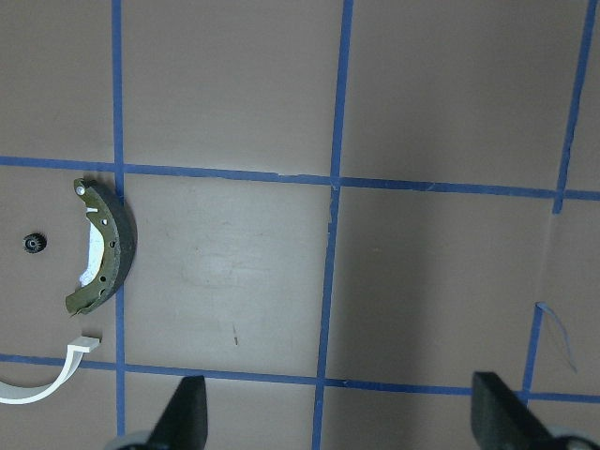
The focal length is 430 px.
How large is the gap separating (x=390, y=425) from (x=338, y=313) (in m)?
0.154

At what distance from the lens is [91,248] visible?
48.8cm

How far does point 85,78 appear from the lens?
1.528 feet

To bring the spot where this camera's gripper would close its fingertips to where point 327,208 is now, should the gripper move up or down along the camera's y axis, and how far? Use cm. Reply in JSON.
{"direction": "up", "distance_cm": 7.8}

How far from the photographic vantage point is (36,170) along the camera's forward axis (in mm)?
485

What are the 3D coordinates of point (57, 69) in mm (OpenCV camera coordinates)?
(-263, -169, 465)

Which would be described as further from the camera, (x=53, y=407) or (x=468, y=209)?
(x=53, y=407)

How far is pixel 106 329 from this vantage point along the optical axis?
51.6 cm

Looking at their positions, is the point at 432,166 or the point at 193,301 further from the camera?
the point at 193,301

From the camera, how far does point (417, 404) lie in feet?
1.693

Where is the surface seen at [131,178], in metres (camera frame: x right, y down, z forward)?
(-0.190, -0.054, 0.483)

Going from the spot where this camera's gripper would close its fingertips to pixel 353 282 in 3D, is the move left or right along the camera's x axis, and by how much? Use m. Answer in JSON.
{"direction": "right", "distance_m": 0.046}

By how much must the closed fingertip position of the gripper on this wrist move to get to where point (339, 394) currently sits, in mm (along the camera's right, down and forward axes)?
(32, 142, 357)

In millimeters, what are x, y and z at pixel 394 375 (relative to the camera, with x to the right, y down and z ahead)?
(108, 175, 511)

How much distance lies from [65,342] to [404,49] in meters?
0.511

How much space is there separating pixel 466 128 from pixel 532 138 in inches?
2.79

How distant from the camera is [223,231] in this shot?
48.9 centimetres

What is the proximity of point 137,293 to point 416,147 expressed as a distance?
0.356 meters

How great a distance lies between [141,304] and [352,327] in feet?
0.812

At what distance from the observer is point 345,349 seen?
50.8 centimetres

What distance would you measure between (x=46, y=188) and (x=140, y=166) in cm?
11.2

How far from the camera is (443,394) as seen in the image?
512 millimetres

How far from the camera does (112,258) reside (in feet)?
1.571

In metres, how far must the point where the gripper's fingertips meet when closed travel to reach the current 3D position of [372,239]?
0.333

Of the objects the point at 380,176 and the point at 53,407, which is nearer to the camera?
the point at 380,176
